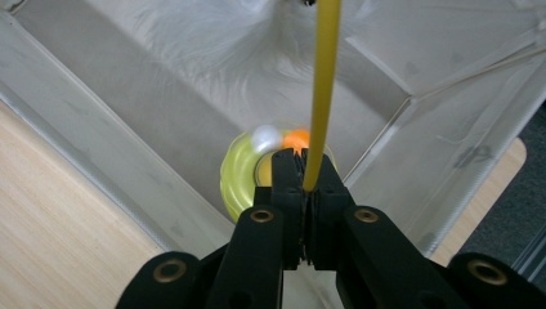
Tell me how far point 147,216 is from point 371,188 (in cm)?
20.6

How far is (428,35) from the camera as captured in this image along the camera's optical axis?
0.272 metres

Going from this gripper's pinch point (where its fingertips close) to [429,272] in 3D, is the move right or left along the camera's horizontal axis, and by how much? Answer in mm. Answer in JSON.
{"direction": "right", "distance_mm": 22}

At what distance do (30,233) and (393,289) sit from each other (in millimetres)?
416

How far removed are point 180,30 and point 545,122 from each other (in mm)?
1296

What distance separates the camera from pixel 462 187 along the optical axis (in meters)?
0.155

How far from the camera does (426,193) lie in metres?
0.183

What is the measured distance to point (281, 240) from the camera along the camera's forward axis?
6.7 cm

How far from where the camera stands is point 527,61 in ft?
0.640

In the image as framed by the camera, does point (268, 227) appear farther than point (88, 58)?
No

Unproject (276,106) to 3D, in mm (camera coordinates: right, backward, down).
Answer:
(5, -344, -59)

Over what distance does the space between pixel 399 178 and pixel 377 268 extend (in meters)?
0.201

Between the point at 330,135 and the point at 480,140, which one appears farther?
the point at 330,135

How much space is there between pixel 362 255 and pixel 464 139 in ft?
0.564

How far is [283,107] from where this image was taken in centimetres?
34.4

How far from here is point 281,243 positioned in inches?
2.59

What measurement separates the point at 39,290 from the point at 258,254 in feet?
1.288

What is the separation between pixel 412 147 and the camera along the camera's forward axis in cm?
26.1

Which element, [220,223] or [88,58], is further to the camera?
[88,58]

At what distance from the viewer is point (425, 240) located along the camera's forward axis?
15.1cm

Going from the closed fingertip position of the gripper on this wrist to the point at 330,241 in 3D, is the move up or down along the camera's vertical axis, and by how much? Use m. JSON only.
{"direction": "down", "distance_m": 0.020}

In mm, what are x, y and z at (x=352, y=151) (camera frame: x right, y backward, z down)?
(97, -343, -4)

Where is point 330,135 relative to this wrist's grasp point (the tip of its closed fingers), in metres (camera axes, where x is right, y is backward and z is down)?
(0.062, -0.231, -0.029)

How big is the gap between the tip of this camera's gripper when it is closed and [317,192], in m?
0.026

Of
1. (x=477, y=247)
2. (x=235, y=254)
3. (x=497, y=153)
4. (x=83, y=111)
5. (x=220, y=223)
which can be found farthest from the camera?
(x=477, y=247)

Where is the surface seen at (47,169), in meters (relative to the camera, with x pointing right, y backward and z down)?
(-0.270, -0.333, 0.018)

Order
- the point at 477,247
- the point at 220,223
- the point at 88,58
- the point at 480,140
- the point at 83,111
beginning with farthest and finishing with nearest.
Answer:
the point at 477,247, the point at 88,58, the point at 220,223, the point at 83,111, the point at 480,140
